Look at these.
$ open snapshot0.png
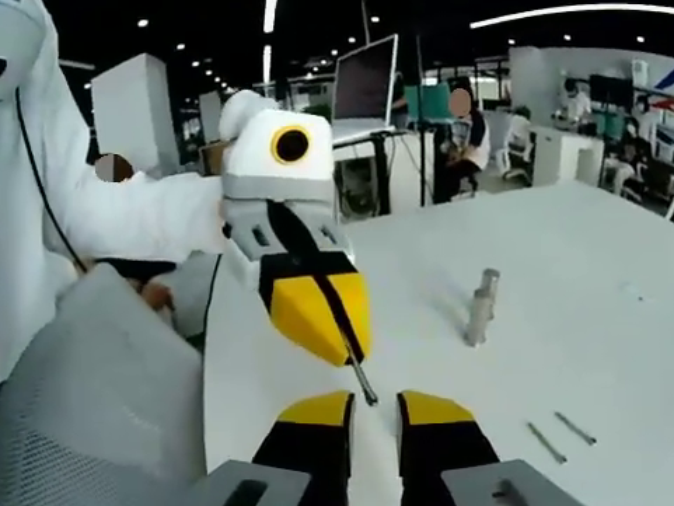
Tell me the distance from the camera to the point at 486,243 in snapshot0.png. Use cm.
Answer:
48.0cm
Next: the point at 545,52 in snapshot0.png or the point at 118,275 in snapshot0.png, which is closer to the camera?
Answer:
the point at 118,275 in snapshot0.png
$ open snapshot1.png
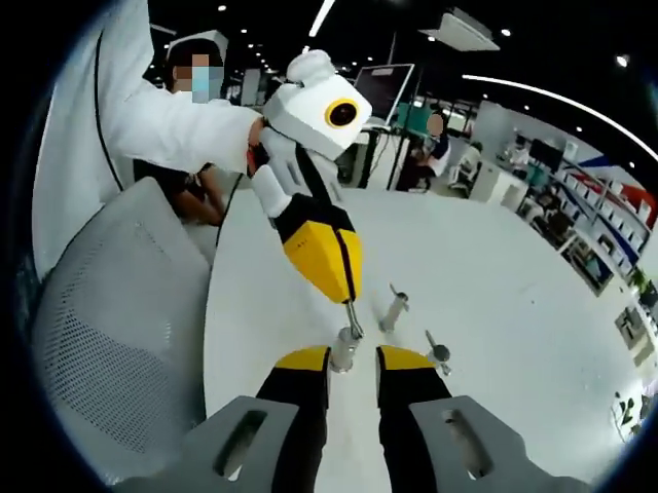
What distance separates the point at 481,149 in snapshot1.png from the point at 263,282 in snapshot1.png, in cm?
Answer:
443.2cm
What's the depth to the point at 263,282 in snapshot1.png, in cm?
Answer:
28.9cm
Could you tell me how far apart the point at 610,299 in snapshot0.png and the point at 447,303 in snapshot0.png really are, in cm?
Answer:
25.9cm
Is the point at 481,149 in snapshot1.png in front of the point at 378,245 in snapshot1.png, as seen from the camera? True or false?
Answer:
false
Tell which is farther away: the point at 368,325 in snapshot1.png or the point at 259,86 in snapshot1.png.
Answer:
the point at 259,86 in snapshot1.png
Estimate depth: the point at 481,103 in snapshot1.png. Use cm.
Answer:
356.2cm
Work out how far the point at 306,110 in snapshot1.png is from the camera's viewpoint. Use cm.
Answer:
13.5cm
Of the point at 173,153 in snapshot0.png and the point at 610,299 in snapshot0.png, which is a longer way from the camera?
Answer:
the point at 173,153 in snapshot0.png
